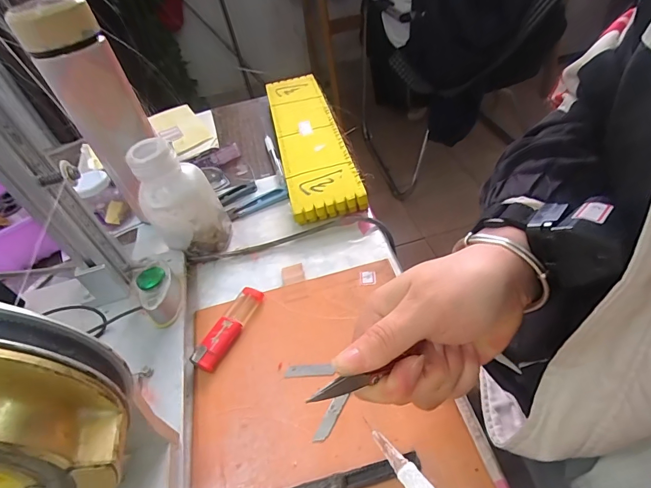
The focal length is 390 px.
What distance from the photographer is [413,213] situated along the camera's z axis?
1534mm

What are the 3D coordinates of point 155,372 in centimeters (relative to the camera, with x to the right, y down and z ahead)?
(-13.1, 9.9, 30.0)

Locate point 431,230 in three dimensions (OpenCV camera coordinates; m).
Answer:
(0.373, -0.048, 1.356)

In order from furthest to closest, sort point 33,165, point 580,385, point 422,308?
point 33,165, point 580,385, point 422,308

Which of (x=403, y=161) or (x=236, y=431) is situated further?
(x=403, y=161)

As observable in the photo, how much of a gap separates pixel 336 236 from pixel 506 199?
0.185 metres

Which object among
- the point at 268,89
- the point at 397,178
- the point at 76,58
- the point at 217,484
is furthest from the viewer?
the point at 397,178

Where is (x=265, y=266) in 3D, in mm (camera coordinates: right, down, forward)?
(-61, 22, 394)

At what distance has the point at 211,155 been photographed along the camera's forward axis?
0.527 m

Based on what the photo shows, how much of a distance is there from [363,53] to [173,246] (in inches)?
53.07

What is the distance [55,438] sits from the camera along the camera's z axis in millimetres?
139

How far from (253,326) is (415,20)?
1010mm

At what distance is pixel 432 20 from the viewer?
3.343 feet

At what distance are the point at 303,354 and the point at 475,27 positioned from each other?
97.0cm

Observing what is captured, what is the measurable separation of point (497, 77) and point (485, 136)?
1.422 feet

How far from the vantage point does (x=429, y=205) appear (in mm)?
1549

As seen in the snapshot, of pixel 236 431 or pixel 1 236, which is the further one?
pixel 1 236

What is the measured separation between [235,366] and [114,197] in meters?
0.286

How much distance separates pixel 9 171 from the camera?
0.271m

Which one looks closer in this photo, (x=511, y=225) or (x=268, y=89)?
(x=511, y=225)

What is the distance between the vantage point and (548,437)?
22.7cm

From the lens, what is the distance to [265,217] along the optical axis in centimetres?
44.3

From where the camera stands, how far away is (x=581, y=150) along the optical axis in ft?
0.856
